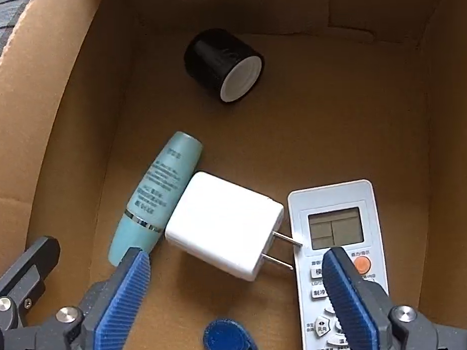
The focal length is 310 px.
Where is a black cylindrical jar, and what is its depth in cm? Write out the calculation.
Location: (222, 64)
Endpoints: (203, 87), (241, 39)
Size in the image = sqrt((241 - 203)^2 + (87 - 39)^2) = 61 px
Real size ≈ 3.6 cm
Distance = focal length * real size / size in the image = 310 * 3.6 / 61 = 18.3 cm
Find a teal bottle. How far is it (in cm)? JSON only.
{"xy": [156, 200], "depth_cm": 16.4}
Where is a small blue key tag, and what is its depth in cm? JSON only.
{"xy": [229, 340], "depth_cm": 15.9}
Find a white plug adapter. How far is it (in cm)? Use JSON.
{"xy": [225, 230], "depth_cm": 15.0}
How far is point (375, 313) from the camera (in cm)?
7.2
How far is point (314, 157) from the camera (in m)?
0.18
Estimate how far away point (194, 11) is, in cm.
19.2
